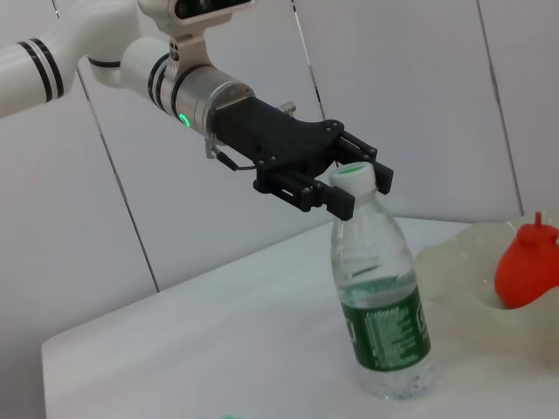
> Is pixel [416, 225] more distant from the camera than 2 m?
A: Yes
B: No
B
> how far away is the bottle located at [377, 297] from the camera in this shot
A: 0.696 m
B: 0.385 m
B
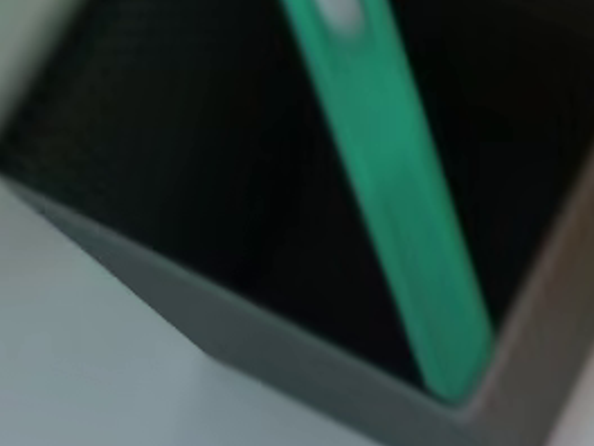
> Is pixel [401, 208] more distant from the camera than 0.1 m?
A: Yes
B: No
A
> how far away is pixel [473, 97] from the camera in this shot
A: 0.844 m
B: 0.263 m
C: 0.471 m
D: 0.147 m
B
